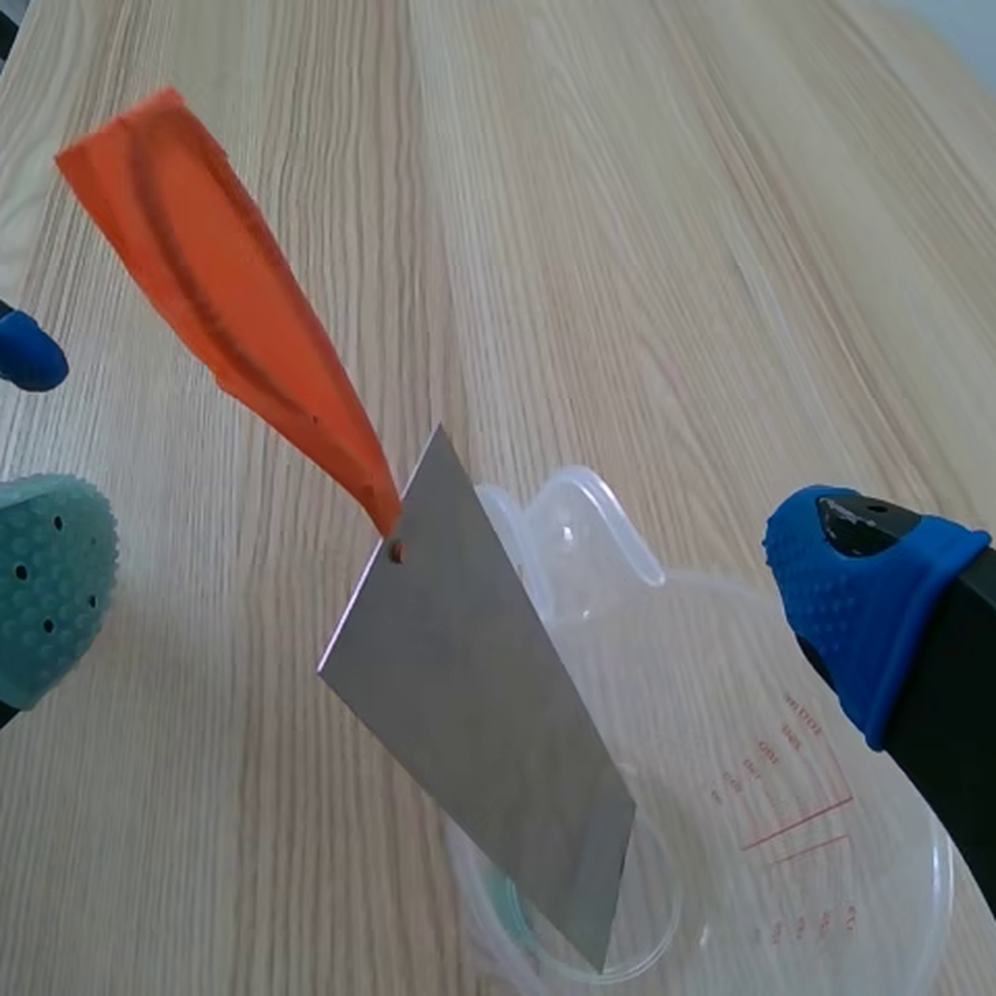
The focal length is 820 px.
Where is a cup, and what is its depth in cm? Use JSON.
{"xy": [777, 833], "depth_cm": 19.6}
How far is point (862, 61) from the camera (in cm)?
54.0
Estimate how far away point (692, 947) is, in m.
0.209
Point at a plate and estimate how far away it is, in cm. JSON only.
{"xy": [488, 727], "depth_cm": 14.5}
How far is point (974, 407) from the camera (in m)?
0.350
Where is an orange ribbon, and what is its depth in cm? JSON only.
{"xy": [239, 312], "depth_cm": 9.2}
